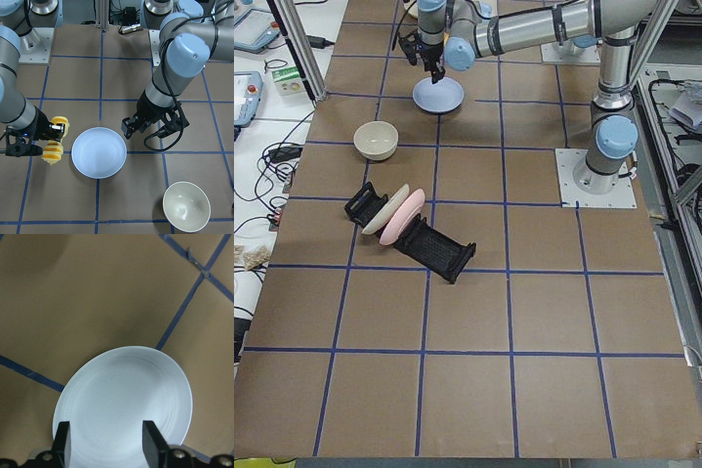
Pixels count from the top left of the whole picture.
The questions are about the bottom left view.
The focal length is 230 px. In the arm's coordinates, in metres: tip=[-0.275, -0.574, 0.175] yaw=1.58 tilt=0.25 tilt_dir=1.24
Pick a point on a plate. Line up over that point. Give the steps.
Plate: at (126, 400)
Where the gripper would land: (68, 370)
Offset right in the picture ≈ 0.086 m
Offset up in the picture ≈ -0.050 m
Picture right, in the arm's axes = (cos(yaw), sin(yaw)) = (cos(1.58), sin(1.58)) = (-0.009, 1.000)
Picture up, in the arm's axes = (-sin(yaw), cos(yaw)) = (-1.000, -0.009)
Move = offset right * picture right + offset up * picture up = 0.086 * (-0.009, 1.000) + (-0.050) * (-1.000, -0.009) = (0.049, 0.086) m
Goal = tip + move = (-0.275, -0.574) + (0.049, 0.086) = (-0.226, -0.488) m
Distance to move = sqrt(0.049^2 + 0.086^2) = 0.099 m
Lined up to begin with (within 0.02 m)? 0.099 >= 0.02, so no
